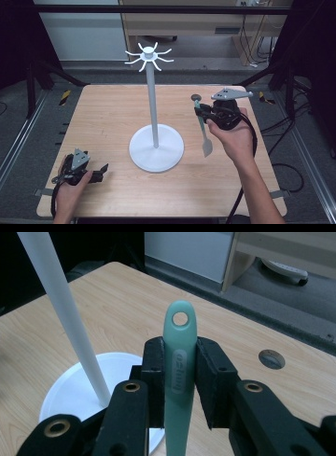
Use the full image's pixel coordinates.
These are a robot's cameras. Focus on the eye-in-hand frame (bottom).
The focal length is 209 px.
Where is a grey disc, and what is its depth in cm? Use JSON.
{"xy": [270, 359], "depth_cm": 42.0}
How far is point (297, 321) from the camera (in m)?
1.370
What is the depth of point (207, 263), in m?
1.522
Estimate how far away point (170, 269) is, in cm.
177.7
